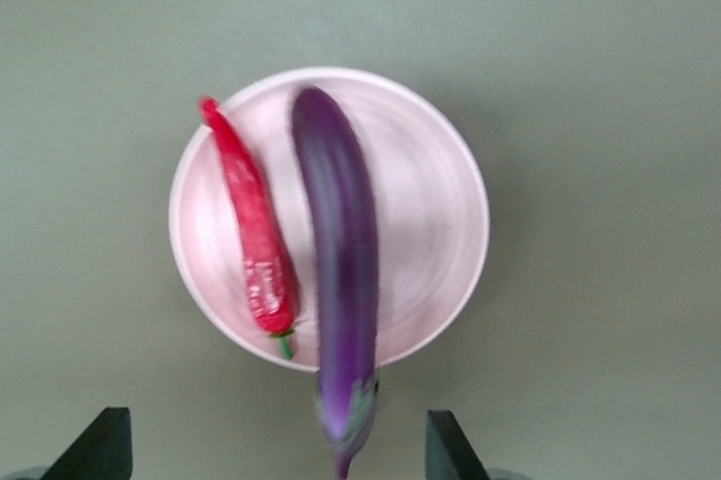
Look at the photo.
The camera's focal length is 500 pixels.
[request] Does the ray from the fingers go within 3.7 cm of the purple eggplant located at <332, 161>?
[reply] Nope
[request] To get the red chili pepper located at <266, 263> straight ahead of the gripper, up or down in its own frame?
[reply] up
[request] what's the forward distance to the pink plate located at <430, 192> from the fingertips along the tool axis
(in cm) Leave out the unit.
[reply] 15.5
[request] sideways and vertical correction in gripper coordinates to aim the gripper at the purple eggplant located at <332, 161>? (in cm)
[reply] right 1.9, up 8.8
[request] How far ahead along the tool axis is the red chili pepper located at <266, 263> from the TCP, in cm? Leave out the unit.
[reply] 15.3
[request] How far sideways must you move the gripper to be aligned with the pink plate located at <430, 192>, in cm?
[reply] right 8.4
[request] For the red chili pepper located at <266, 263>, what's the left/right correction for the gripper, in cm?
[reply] left 1.9
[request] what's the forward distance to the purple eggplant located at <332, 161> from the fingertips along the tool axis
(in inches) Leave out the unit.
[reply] 3.1
